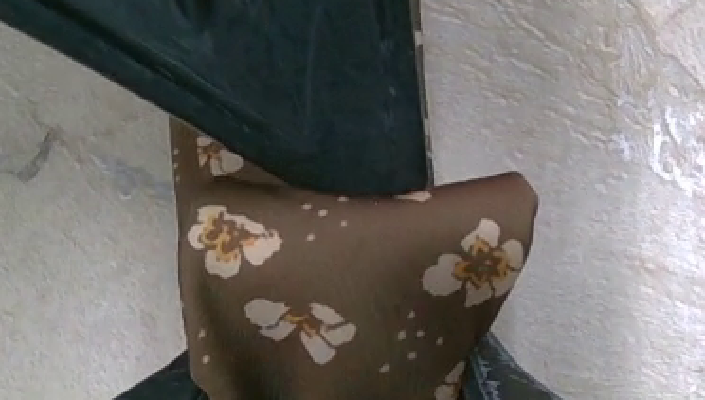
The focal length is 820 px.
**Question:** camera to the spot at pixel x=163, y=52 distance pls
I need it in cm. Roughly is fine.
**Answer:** 9

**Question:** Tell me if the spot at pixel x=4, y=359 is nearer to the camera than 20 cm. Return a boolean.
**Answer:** True

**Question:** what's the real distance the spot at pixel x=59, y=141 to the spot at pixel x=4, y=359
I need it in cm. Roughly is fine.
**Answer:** 4

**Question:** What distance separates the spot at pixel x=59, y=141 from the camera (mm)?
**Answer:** 171

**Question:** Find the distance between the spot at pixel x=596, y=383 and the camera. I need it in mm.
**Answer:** 151

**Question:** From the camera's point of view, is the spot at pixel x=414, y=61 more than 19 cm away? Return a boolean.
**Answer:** False

